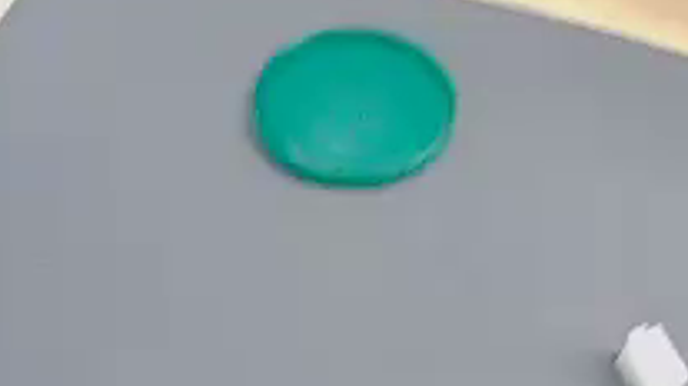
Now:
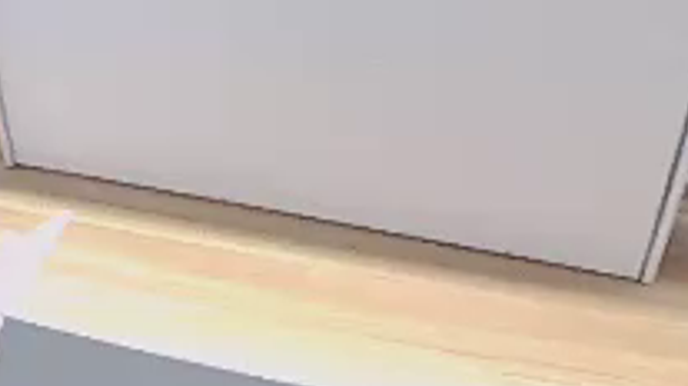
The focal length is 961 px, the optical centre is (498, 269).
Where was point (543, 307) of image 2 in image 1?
out of view
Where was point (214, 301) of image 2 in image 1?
out of view
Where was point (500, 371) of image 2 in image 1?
out of view
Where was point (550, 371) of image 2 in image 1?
out of view
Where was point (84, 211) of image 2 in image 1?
out of view
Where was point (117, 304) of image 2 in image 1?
out of view
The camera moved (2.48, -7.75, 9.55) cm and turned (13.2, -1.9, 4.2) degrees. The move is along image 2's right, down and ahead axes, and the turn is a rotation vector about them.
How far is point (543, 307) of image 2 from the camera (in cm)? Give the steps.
Same point in image 1: out of view, so can't triangulate
Estimated depth ≈ 40.6 cm
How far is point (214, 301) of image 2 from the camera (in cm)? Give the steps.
Same point in image 1: out of view, so can't triangulate
Estimated depth ≈ 38.6 cm
